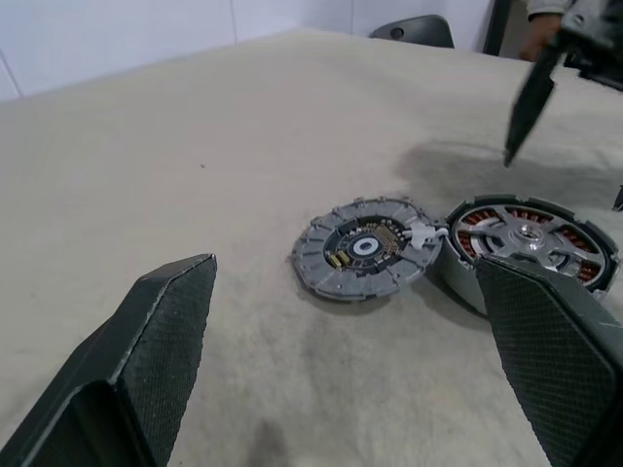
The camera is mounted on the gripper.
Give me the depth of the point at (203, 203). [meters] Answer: roughly 0.31 m
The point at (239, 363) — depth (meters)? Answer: roughly 0.19 m
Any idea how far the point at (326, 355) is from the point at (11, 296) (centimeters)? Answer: roughly 20 cm
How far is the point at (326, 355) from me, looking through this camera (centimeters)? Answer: roughly 19 cm
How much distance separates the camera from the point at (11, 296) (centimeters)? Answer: roughly 24 cm
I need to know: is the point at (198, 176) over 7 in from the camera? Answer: yes
